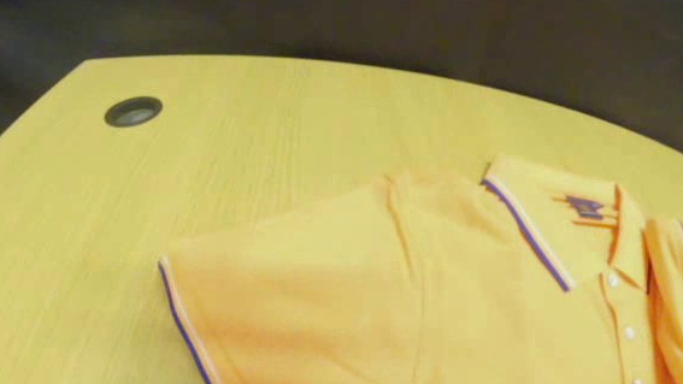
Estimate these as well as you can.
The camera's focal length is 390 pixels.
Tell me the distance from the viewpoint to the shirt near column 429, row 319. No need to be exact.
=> roughly 19 centimetres
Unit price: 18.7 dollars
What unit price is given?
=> The unit price given is 18.7 dollars.
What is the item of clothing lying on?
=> A light wooden table
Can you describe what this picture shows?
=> An orange polo shirt with white and dark blue trim lies on a light wooden table with a curved edge, against a dark background.
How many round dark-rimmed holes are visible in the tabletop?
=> One
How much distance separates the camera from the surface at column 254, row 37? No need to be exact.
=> roughly 43 centimetres
